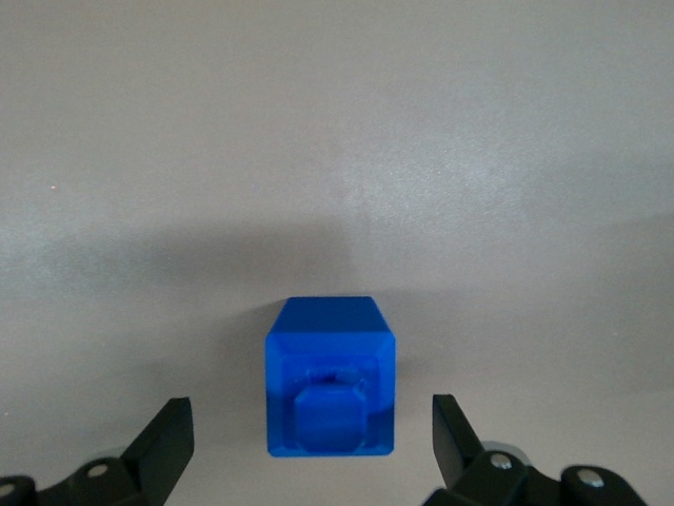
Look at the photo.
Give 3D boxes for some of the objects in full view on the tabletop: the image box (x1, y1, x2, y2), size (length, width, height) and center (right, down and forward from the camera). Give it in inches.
1. blue plastic block: [265, 297, 395, 456]; [1.8, 1.7, 3.3]; [-0.1, 1.8, 6.8] in

